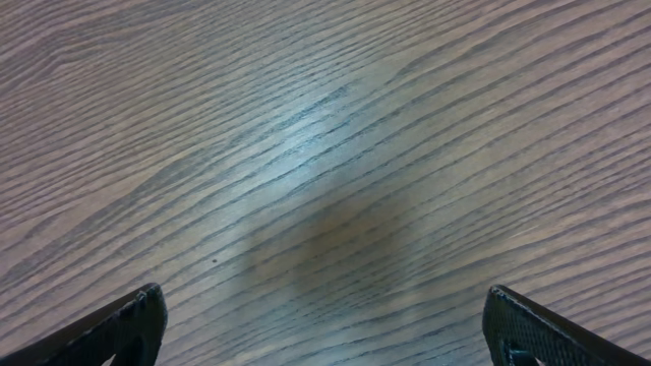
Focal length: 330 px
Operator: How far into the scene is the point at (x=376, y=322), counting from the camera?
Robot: around 7.4 inches
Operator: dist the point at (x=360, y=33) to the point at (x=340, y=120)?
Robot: around 2.0 inches
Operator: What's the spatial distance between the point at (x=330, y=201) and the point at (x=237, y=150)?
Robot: around 2.4 inches
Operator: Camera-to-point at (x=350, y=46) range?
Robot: around 7.5 inches
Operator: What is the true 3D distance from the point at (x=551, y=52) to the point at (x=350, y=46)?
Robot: around 4.5 inches
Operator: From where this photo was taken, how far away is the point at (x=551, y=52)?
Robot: around 7.3 inches
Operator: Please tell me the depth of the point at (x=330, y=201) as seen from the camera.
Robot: around 7.5 inches
